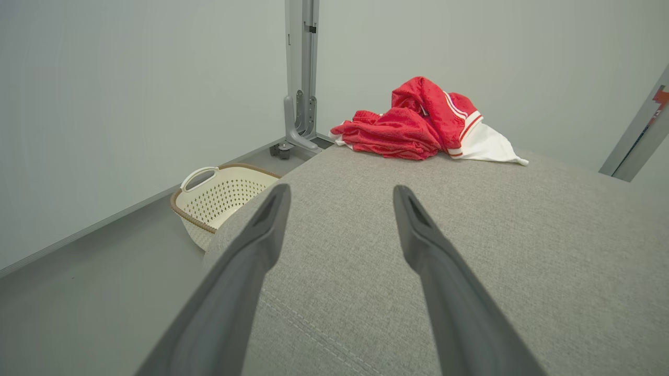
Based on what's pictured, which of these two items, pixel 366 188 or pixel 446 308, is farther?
pixel 366 188

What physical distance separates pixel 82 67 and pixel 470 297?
0.703 metres

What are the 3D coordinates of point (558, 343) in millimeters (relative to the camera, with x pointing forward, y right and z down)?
(185, 175, 127)

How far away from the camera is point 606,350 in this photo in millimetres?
178

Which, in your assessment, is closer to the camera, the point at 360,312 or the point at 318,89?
the point at 360,312

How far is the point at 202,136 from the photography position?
735mm

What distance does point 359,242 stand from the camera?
26.0 cm

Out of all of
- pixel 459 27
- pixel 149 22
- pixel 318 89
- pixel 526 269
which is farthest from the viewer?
pixel 318 89

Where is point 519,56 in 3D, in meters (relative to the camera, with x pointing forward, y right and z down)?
(0.637, 0.481, -0.319)

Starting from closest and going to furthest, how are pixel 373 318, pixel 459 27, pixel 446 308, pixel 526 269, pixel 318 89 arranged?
pixel 446 308 → pixel 373 318 → pixel 526 269 → pixel 459 27 → pixel 318 89

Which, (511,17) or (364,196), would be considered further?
(511,17)

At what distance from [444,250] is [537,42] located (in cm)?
79.8

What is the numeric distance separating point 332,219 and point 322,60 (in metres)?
0.849

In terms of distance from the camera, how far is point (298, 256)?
0.250 meters

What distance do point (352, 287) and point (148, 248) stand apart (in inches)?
23.31

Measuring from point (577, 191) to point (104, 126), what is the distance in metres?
0.865

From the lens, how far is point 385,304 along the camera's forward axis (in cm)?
21.4

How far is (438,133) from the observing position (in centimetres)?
39.4

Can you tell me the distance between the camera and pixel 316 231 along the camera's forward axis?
0.271 meters

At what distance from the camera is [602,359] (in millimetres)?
174

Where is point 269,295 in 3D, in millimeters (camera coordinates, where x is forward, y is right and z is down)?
(231, -58, 106)

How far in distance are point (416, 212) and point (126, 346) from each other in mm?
577

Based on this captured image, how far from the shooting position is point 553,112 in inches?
25.28
